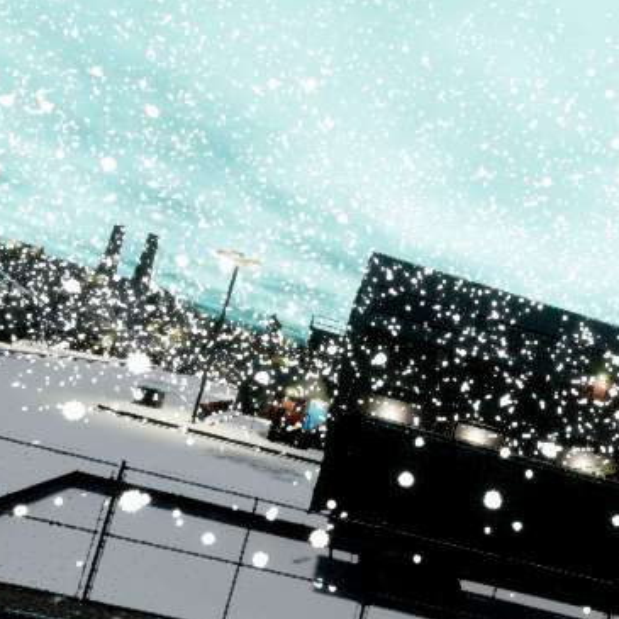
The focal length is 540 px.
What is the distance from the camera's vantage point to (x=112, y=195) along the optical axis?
12.6 meters

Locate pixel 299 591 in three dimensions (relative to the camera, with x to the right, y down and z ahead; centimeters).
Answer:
(-20, 616, 1121)

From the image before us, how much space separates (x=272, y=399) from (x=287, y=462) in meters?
21.2

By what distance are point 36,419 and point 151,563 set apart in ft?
45.8

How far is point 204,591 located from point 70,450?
9134 millimetres

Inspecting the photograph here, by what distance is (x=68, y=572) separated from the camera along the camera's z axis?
9.24 meters

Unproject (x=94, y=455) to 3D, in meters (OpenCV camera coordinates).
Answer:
(-6.60, 4.75, 17.71)

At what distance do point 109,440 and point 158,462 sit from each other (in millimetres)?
3105

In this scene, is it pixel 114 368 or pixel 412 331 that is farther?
pixel 114 368

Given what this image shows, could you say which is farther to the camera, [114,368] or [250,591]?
[114,368]

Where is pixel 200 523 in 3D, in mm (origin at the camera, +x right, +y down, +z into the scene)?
(-2855, 5879, 14593)

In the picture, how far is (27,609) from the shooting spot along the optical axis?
24.5 feet

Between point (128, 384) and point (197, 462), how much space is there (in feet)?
99.8

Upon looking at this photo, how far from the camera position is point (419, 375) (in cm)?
4079

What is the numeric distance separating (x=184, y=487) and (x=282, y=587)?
5846mm

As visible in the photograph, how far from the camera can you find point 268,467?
2475cm

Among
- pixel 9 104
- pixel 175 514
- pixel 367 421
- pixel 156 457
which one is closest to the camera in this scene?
pixel 9 104

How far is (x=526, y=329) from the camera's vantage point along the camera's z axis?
135 ft

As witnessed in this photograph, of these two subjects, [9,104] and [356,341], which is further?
[356,341]

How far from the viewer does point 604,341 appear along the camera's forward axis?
40.8 m

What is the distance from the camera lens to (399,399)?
3921cm

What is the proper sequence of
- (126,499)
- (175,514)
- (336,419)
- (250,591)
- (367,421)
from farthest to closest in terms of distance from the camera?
(336,419) → (367,421) → (250,591) → (175,514) → (126,499)

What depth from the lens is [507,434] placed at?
38.0 metres
